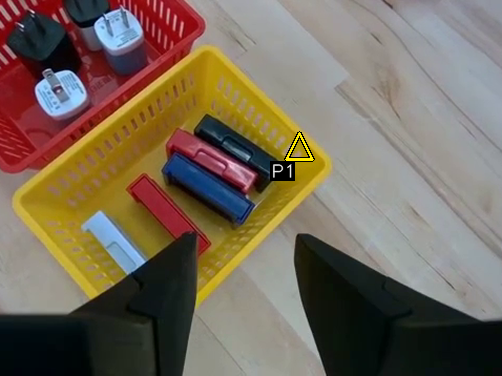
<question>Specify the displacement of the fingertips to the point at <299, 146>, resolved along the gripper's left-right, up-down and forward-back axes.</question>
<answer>Right: 1.6 inches, then up: 0.2 inches, then forward: 4.5 inches</answer>
